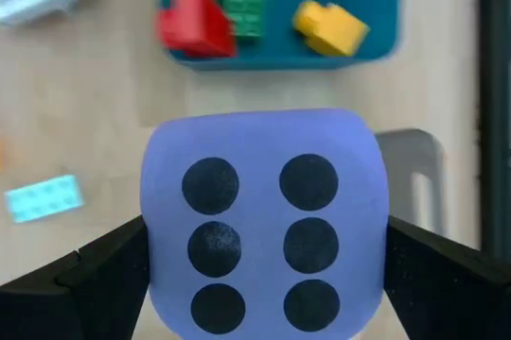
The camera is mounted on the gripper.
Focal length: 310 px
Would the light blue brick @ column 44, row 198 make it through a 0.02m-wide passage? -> Nope.
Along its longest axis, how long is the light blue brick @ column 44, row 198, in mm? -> Approx. 74mm.
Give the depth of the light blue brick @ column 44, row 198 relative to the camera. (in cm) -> Approx. 28.5cm.
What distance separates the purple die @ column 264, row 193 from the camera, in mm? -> Approx. 86mm.
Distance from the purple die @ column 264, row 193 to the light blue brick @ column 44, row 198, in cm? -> Approx. 27.2cm.
